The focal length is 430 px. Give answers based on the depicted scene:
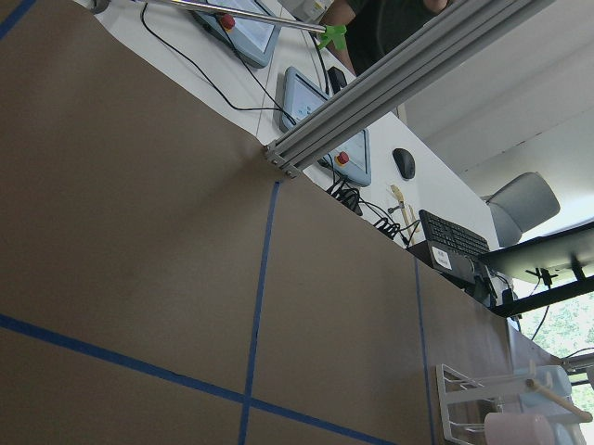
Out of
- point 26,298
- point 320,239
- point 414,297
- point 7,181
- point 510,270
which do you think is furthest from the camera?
point 510,270

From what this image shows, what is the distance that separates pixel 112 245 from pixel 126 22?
49.6 centimetres

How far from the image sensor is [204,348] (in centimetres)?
49.2

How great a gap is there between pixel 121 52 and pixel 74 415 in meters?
0.453

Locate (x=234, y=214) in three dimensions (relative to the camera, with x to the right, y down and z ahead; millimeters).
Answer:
(-89, -15, 609)

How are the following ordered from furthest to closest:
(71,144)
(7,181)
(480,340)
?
(480,340) → (71,144) → (7,181)

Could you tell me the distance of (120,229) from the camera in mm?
477

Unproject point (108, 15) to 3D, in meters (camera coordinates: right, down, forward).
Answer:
(-0.326, -0.362, 0.740)

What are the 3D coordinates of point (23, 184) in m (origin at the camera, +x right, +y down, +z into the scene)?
(-0.270, -0.040, 0.424)

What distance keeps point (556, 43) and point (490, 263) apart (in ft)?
5.451

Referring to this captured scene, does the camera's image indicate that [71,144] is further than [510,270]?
No

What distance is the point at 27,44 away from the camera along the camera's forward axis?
1.599ft

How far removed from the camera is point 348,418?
60.6 cm

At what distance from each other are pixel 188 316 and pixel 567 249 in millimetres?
983

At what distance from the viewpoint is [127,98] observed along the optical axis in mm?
558

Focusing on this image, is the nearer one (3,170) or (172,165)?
(3,170)

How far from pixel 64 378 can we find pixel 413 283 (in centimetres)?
67.9

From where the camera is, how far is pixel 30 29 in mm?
497

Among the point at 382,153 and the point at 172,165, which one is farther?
the point at 382,153

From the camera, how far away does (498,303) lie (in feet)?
4.690

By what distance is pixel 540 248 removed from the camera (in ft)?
3.471

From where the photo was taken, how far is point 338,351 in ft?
2.127

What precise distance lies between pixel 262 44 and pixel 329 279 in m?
0.604
